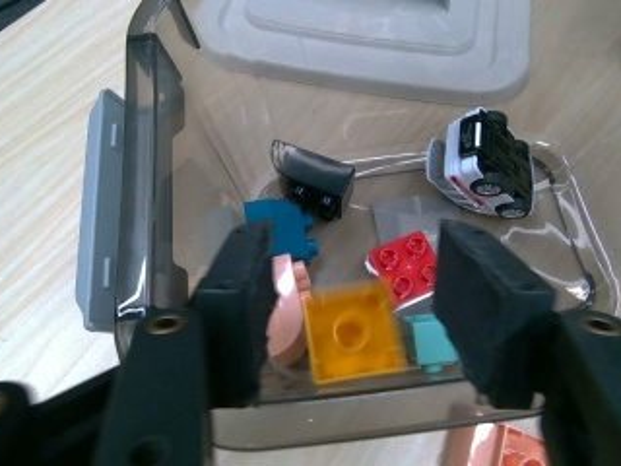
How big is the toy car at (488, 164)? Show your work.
Real size ~ 6.2 cm
Opposite edges: (425, 164), (532, 164)
Size in pixels = 532 - 425 = 107 px
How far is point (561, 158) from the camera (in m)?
0.264
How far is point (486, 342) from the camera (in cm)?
7.8
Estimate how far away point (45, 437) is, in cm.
6.0
